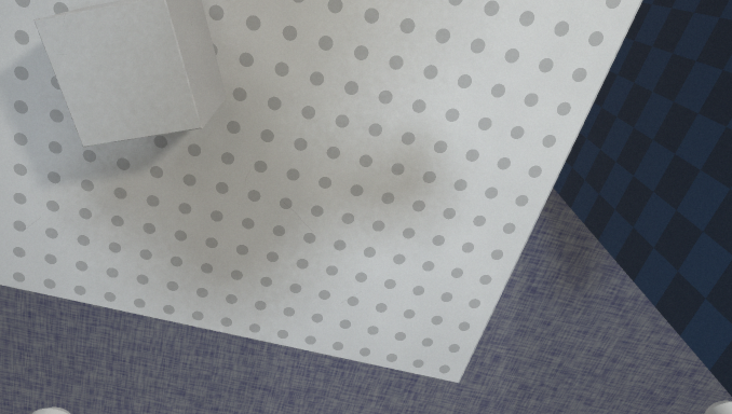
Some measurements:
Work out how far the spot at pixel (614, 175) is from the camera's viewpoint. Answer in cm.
75.7

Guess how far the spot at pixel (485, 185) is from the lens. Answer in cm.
32.4

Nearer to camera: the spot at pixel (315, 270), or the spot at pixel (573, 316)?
spot at pixel (315, 270)

